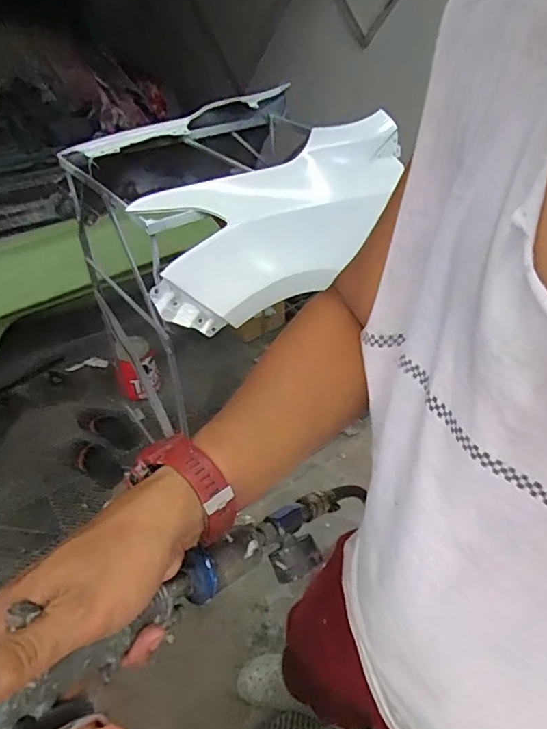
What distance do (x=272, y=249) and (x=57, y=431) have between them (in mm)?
1295

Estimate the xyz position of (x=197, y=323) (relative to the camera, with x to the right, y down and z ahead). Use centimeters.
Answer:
(-16.5, -9.1, 110.4)

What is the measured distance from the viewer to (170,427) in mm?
2058

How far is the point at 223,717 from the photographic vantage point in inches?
47.56

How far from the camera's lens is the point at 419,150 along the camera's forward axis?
0.987ft

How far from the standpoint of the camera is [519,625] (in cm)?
27.3

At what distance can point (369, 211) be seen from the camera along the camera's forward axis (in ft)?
4.464

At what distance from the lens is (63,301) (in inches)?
84.72

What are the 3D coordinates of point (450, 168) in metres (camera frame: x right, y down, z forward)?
(0.097, -0.107, 0.276)

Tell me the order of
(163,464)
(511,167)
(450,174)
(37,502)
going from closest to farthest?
(511,167)
(450,174)
(163,464)
(37,502)

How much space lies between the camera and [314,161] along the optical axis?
3.985ft

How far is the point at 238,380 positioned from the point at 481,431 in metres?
2.160

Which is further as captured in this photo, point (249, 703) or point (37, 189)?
point (37, 189)

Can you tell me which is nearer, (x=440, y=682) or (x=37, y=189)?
(x=440, y=682)

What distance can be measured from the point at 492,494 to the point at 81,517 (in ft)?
5.179

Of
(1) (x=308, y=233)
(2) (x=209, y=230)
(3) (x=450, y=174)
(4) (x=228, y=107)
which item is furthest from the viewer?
(4) (x=228, y=107)

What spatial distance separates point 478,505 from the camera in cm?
28.3

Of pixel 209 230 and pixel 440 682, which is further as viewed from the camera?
pixel 209 230

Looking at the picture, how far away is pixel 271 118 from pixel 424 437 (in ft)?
5.074

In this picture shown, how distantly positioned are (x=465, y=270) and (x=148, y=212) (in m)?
0.872

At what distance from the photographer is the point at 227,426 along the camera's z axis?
0.340m

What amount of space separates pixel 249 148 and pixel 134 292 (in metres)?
0.801

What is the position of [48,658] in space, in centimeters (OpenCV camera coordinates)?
(-10.5, 13.7, 23.5)
